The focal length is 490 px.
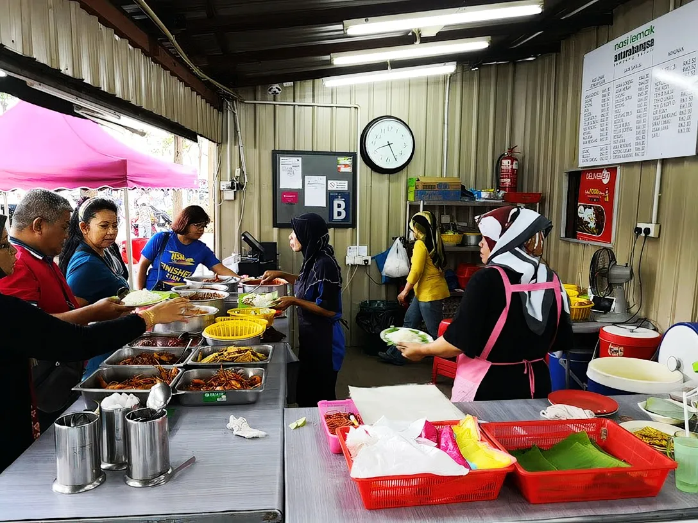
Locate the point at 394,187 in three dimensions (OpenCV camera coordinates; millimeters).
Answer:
(539, -870, 5809)

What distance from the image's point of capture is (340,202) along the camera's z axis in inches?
226

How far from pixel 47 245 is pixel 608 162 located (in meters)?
4.02

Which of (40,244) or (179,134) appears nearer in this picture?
(40,244)

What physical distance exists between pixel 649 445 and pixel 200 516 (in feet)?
4.43

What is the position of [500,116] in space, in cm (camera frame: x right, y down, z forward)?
(177, -171, 581)

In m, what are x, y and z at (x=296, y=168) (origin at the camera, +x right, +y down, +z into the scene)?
(-0.60, -1.06, 5.64)

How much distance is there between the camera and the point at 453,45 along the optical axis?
428 cm

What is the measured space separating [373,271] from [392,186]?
1.04 m

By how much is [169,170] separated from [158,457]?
13.2ft

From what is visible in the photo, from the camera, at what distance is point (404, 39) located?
14.5 feet

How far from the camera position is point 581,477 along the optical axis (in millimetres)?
1329

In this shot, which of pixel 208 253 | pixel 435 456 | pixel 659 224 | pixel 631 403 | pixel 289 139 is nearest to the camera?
pixel 435 456

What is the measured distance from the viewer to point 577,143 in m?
4.63

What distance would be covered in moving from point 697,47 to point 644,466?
2935mm

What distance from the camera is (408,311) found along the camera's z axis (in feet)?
17.3

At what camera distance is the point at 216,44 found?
3924 millimetres

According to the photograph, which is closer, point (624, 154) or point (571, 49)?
point (624, 154)

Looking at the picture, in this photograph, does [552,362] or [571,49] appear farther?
[571,49]

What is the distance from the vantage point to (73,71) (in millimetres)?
2176

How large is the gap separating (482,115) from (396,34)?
69.0 inches

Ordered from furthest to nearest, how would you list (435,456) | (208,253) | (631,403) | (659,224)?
(208,253)
(659,224)
(631,403)
(435,456)

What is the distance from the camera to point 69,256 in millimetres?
3014
